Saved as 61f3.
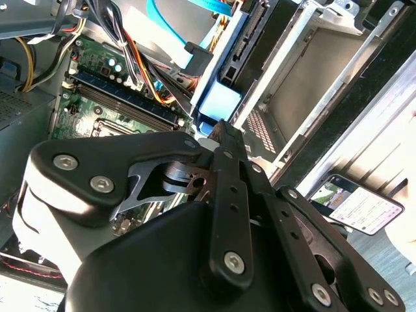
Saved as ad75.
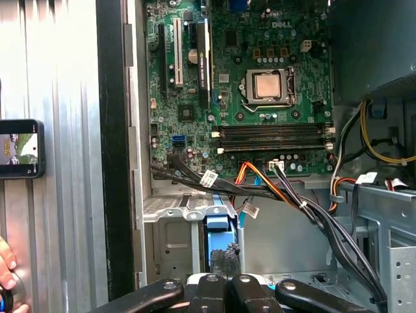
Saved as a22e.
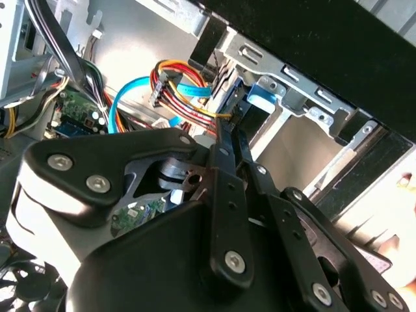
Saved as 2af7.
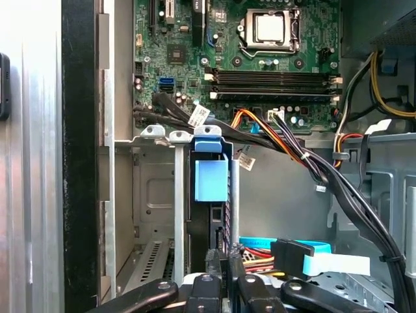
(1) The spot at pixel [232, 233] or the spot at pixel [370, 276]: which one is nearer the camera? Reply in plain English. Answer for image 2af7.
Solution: The spot at pixel [232, 233], by the look of it.
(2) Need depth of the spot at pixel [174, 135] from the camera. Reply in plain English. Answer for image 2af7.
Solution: Depth: 0.161 m.
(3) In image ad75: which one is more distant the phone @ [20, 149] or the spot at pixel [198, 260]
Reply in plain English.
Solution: That's the phone @ [20, 149].
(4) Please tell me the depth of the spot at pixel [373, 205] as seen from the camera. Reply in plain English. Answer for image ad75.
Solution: Depth: 0.267 m.
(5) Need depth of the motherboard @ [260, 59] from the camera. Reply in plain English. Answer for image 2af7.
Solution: 0.303 m or so.
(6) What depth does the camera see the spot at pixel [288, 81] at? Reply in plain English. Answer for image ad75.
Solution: It's about 0.340 m away.
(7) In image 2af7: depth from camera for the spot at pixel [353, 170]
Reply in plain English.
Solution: It's 0.265 m away.
